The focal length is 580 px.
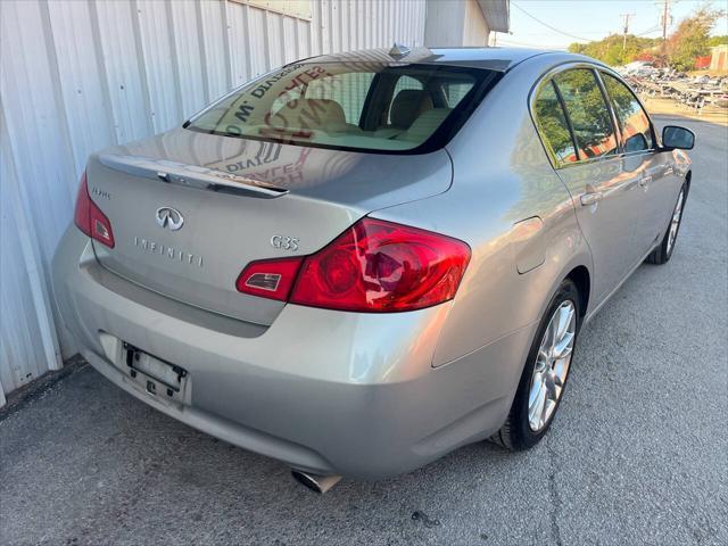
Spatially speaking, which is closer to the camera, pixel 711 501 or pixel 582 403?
pixel 711 501

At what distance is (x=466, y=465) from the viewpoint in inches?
92.4

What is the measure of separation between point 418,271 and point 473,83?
3.57 ft

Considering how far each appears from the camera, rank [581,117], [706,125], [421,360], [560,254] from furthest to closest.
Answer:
1. [706,125]
2. [581,117]
3. [560,254]
4. [421,360]

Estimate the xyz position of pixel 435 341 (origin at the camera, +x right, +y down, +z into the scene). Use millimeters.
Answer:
(199, 193, 1618)

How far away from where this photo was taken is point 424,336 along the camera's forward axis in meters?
1.59

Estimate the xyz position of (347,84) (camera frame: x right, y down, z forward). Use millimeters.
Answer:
(-78, -895, 2742)

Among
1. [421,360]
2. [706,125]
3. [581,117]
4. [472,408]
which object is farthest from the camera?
[706,125]

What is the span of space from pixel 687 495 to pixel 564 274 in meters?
0.97

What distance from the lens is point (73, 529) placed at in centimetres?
199

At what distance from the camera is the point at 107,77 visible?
312 cm

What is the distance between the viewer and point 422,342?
1589mm

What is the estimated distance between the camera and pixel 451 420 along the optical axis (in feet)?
5.90

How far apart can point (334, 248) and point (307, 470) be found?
68 cm

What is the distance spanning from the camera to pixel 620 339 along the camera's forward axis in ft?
11.6

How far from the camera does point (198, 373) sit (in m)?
1.74

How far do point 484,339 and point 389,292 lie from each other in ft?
1.33

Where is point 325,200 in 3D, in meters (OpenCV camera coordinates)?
(-0.11, -0.20, 1.62)

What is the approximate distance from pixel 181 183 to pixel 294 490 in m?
1.21

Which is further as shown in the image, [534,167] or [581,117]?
[581,117]

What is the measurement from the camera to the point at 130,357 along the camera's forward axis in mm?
1968

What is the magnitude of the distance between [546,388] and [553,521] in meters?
0.59

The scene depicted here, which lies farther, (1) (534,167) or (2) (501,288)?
(1) (534,167)
